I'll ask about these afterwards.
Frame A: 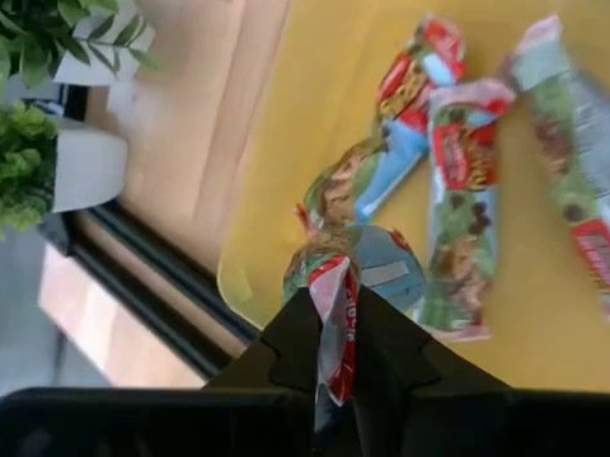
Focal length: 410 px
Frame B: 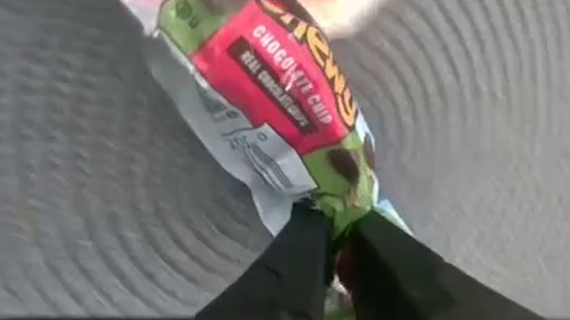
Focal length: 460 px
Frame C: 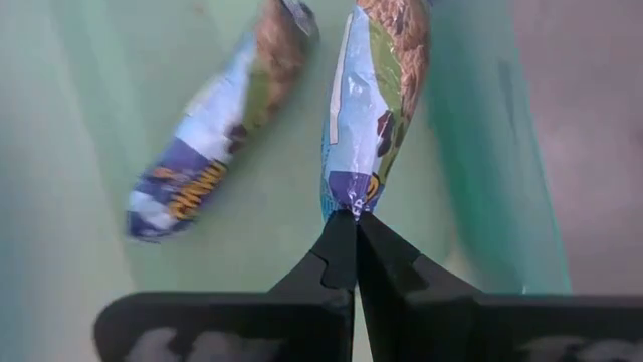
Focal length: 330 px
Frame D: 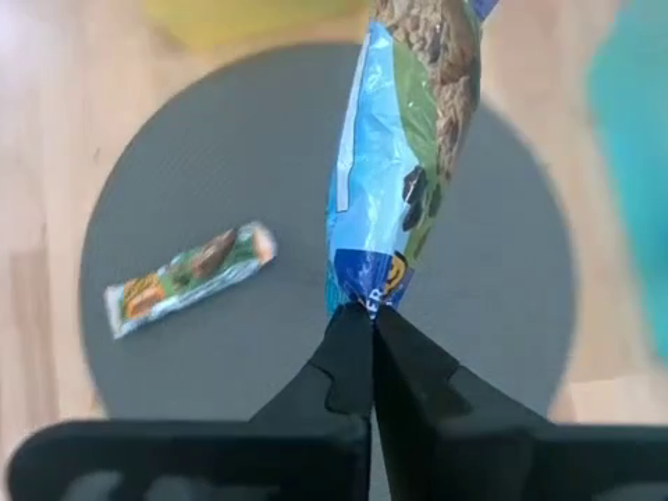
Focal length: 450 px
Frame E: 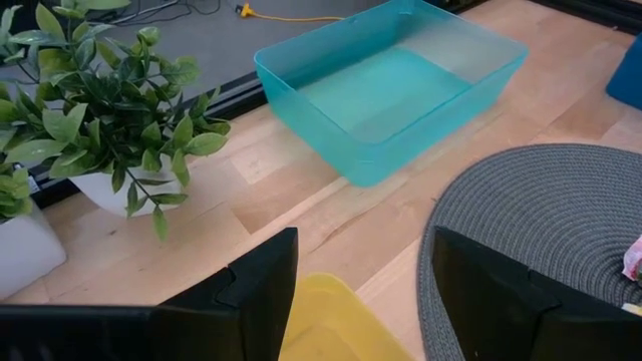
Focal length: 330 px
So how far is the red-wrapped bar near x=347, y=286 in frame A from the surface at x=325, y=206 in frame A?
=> ~14 centimetres
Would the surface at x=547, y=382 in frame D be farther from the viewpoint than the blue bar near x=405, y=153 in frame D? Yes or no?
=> yes
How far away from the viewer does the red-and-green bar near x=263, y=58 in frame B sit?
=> That's 8 centimetres.
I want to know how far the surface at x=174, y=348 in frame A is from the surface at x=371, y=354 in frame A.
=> roughly 30 centimetres
